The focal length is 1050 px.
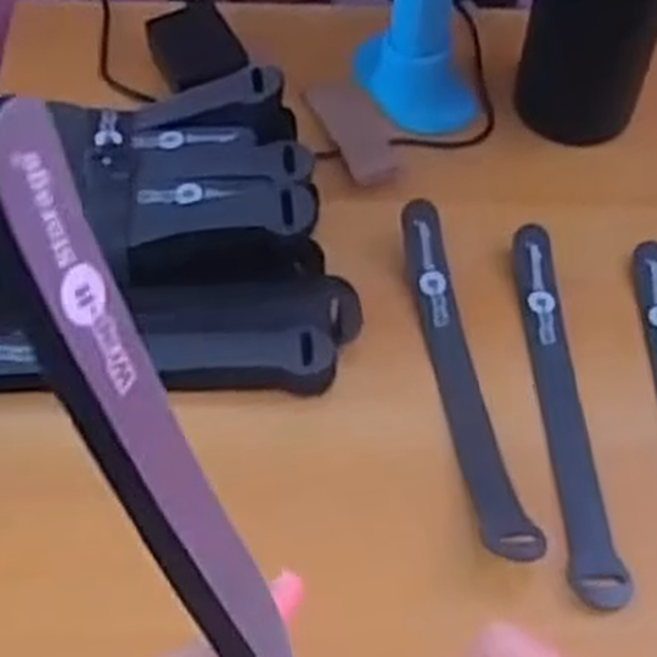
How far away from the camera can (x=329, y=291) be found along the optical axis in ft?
1.688

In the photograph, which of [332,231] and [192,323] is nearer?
[192,323]

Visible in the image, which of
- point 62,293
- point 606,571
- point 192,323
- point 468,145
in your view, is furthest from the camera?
point 468,145

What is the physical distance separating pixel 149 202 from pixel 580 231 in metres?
0.231

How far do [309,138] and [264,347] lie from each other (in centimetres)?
15.8

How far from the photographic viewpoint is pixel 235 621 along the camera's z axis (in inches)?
10.37

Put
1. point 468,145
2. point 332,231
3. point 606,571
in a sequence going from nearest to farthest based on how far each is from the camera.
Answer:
1. point 606,571
2. point 332,231
3. point 468,145

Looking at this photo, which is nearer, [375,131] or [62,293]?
[62,293]

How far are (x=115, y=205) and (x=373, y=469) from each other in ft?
0.587

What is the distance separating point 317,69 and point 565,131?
0.156 m

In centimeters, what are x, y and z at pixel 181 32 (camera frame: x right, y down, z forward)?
(-8.9, -17.9, 64.4)

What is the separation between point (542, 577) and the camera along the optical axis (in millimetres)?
448

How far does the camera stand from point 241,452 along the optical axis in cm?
50.5

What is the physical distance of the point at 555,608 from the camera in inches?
17.38

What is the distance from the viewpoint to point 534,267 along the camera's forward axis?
546mm

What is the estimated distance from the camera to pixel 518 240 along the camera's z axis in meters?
0.553

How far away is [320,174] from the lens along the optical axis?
585 mm

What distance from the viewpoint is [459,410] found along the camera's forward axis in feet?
1.627

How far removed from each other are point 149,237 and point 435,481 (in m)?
0.177

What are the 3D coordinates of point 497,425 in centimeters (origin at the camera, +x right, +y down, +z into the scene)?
(7.9, 4.6, 49.2)

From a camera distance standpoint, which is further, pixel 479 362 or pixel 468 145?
pixel 468 145

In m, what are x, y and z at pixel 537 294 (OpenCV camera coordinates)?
(0.107, -0.017, 0.537)

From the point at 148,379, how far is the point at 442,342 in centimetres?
29.4
